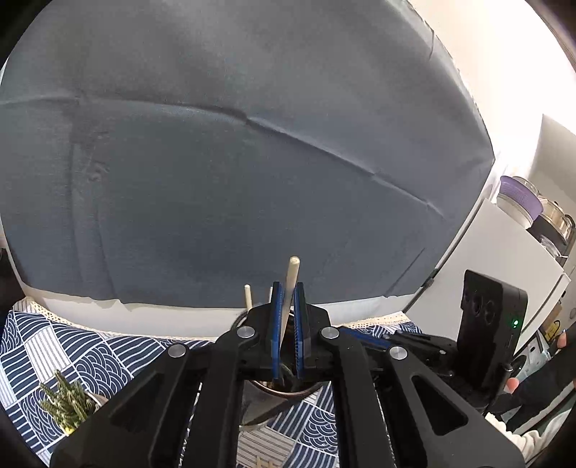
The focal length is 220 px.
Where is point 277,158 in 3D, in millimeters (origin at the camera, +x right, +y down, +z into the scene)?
(-12, -88, 246)

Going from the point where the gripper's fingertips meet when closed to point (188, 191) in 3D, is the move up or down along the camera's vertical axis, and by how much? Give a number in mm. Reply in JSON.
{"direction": "up", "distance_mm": 83}

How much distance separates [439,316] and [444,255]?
252mm

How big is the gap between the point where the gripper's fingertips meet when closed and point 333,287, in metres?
0.36

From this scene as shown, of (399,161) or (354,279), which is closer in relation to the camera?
(399,161)

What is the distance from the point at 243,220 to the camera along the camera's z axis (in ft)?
0.92

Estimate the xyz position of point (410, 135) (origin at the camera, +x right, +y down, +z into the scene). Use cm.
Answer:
(20.2, -16.2, 29.5)

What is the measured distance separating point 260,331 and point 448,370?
0.518ft

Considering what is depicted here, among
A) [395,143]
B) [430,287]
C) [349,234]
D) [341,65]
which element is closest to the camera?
[341,65]

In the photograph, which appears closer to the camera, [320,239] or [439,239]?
[320,239]

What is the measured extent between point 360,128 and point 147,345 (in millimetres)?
434

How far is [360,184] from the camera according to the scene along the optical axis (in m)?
0.32

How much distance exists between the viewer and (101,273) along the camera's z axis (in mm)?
238

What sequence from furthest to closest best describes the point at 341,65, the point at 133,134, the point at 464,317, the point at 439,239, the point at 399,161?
the point at 439,239
the point at 399,161
the point at 341,65
the point at 133,134
the point at 464,317

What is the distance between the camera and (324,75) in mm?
202

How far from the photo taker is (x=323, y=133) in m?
0.25

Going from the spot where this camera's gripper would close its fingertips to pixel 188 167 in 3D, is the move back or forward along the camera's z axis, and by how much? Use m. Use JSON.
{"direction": "forward", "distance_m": 0.083}

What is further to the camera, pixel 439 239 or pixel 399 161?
pixel 439 239

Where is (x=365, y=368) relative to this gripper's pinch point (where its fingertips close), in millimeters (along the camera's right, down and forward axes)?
(25, 7, -74)

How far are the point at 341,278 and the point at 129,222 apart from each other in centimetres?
40.6

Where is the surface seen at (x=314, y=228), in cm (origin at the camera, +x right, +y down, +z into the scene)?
(4.2, -1.0, 33.7)

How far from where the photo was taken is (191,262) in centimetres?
29.0

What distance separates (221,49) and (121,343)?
39.1 cm

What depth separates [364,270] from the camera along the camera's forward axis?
47.5cm

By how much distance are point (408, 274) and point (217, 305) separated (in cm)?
56.5

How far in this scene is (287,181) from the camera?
270 millimetres

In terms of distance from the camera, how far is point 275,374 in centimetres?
6.7
